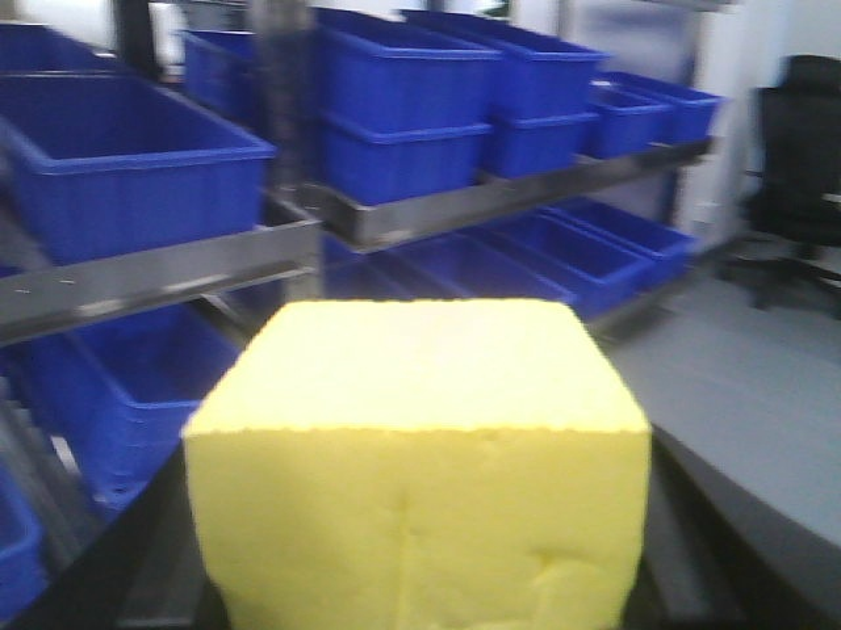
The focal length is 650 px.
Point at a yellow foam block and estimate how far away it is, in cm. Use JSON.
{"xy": [418, 435], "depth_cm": 7.8}
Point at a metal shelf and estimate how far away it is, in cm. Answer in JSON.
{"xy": [158, 271], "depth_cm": 97.5}
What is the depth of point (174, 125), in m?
1.371
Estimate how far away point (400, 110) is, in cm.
132.7
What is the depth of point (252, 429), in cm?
8.0
